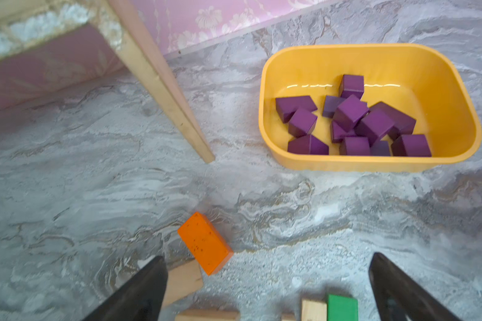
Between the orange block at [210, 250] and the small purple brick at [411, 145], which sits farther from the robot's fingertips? small purple brick
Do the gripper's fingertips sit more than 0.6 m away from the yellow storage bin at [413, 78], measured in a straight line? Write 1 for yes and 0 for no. 0
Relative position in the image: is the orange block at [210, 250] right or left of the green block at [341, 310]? left
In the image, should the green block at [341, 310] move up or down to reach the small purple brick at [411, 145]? up
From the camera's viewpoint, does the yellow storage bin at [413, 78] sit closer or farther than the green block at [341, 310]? farther
